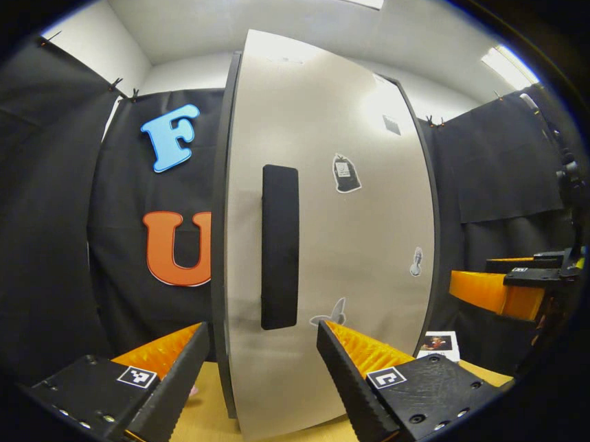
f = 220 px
For the handle, the width is 0.042 m.
The distance between the lens and the handle is 0.246 m.
